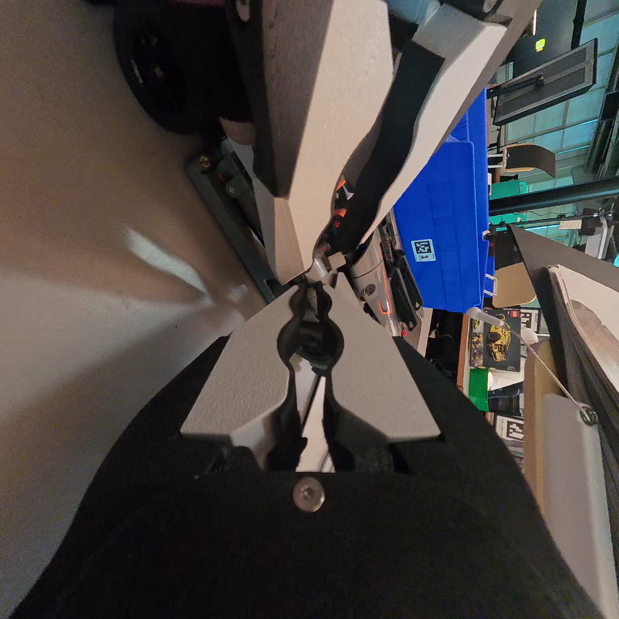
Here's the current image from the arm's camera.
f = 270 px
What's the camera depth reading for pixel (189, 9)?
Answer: 62 millimetres
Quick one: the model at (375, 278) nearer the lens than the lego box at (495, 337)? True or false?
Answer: true
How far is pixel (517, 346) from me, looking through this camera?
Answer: 1587 millimetres
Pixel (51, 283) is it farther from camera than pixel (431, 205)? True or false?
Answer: false
